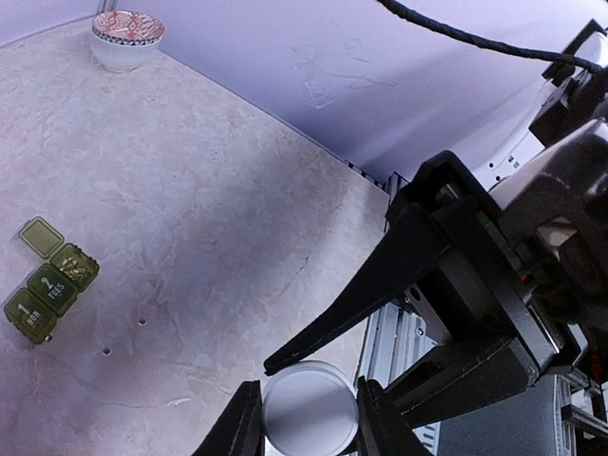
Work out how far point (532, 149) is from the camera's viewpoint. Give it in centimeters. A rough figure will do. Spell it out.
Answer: thirty-two centimetres
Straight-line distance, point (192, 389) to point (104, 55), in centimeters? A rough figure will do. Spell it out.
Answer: forty-six centimetres
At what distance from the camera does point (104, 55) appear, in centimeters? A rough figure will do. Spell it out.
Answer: thirty-eight centimetres
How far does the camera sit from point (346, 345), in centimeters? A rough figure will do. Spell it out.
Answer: thirty-five centimetres
